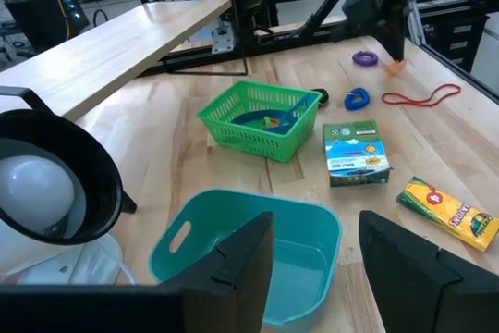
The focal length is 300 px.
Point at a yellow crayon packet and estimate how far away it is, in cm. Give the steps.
Position in the image: (457, 217)
Edge pixels: (440, 228), (456, 200)
Size in the image = sqrt((456 - 440)**2 + (228 - 200)**2) = 32 px
Actual size ~ 3.3 cm
Depth = focal length * actual size / size in the image = 300 * 3.3 / 32 = 30.9 cm
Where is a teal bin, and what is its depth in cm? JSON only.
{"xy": [219, 209], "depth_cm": 31.0}
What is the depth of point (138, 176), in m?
0.426
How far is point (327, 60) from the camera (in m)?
0.641
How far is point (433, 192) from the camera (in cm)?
31.3
